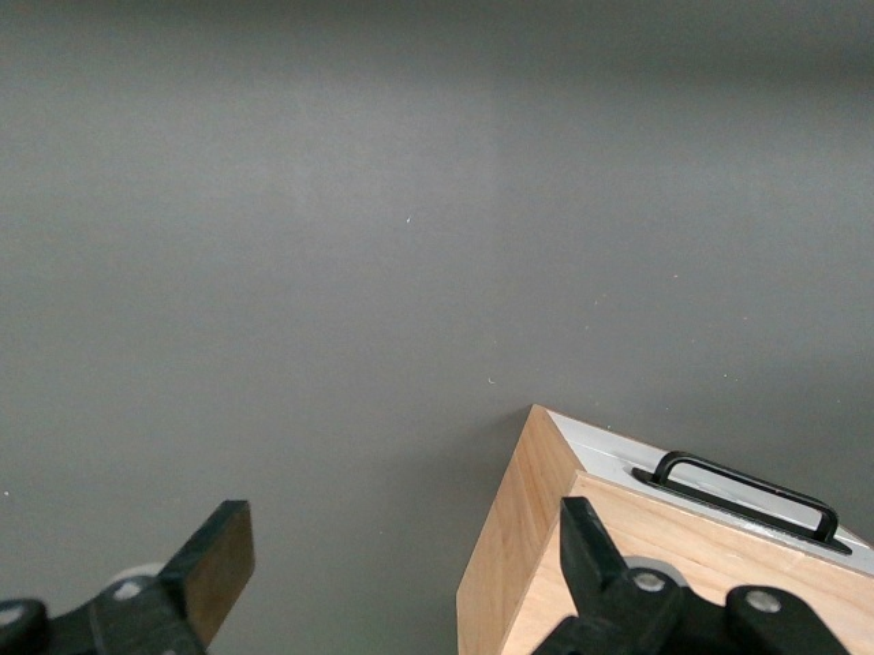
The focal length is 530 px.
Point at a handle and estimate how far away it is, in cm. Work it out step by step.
Position in the image: (824, 535)
Edges: (659, 465), (837, 527)
Size in the image = √((837 − 659)² + (527 − 465)²) = 188 px
Physical size ≈ 16.5 cm
Depth = focal length × physical size / size in the image = 530 × 16.5 / 188 = 46.5 cm
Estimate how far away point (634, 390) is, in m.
0.612
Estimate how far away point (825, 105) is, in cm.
56.9
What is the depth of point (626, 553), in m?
0.410
